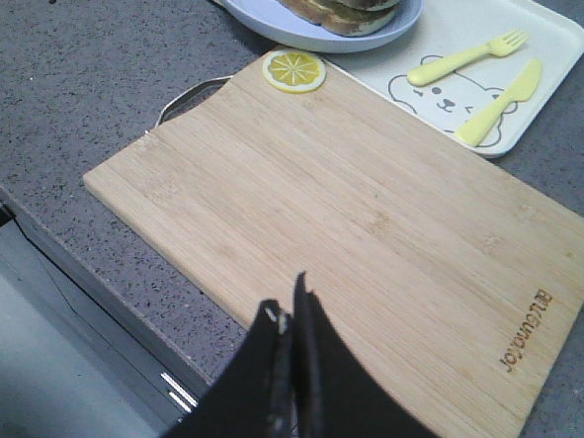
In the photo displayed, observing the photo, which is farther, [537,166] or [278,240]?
[537,166]

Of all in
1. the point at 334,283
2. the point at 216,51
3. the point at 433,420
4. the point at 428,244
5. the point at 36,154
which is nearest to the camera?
the point at 433,420

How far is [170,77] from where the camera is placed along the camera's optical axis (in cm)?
44.6

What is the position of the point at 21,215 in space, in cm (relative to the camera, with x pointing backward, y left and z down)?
(-36.9, 20.6, -0.3)

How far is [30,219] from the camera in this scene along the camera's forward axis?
357mm

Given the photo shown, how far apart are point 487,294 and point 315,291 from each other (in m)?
0.12

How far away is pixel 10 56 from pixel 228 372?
466 mm

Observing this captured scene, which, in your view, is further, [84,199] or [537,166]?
[537,166]

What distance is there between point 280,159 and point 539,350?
22.3cm

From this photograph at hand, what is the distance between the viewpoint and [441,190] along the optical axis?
38.7cm

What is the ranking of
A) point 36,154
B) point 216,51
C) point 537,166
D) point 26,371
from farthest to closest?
point 26,371 > point 216,51 > point 537,166 > point 36,154

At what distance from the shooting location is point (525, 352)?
0.32 meters

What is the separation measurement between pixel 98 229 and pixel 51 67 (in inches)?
7.25

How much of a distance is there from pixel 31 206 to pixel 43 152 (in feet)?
0.17

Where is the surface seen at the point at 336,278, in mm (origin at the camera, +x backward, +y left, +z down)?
(-334, -30, 40)

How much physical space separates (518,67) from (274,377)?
0.52 m

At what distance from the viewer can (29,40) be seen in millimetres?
453

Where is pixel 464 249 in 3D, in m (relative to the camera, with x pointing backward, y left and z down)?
(-0.359, -0.126, 0.022)

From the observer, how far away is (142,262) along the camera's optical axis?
342 millimetres

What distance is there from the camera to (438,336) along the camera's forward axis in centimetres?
31.9

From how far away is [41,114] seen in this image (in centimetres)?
40.6

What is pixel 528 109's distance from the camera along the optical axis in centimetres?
47.1

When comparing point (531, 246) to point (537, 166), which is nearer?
point (531, 246)
